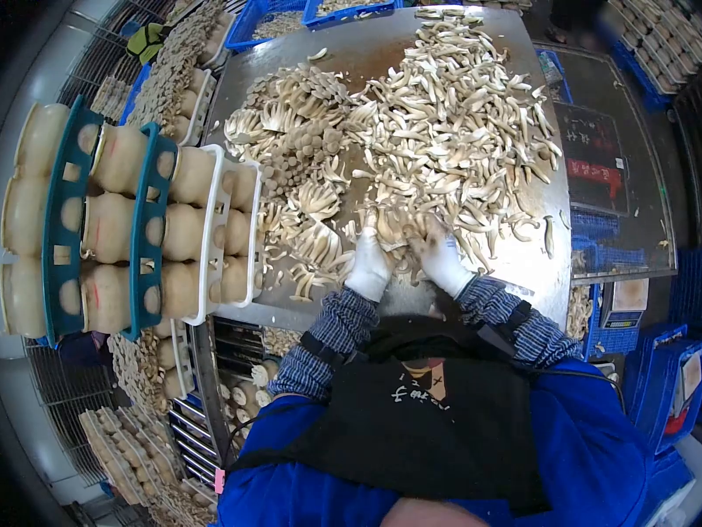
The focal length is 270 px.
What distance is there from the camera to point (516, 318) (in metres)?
0.352

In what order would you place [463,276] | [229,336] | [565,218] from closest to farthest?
1. [463,276]
2. [565,218]
3. [229,336]

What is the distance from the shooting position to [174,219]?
46.9 centimetres

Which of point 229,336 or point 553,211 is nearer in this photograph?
point 553,211

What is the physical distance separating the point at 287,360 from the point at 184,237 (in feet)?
1.138

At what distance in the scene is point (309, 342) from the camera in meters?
0.423

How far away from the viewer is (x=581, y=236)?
0.763 meters

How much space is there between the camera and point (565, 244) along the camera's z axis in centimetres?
52.3

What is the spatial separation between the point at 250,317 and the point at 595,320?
4.633ft

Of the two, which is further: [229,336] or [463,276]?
[229,336]

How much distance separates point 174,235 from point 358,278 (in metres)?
0.393

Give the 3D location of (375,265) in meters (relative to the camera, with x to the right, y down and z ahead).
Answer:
(0.041, 0.004, 0.444)

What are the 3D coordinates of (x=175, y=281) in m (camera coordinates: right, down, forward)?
(-0.391, 0.038, 0.502)

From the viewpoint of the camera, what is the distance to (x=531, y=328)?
33.0 cm

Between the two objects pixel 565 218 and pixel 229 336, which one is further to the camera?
pixel 229 336

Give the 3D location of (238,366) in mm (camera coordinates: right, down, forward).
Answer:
(-801, 720, 1681)

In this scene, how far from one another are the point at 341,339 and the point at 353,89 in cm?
73.5

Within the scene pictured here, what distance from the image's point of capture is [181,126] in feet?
2.868

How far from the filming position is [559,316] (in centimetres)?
53.0

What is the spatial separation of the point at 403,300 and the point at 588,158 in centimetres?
77.7

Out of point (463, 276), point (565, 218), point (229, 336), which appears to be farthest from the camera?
point (229, 336)

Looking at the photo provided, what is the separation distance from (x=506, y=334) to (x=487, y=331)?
0.032 metres

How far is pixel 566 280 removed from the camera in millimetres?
523
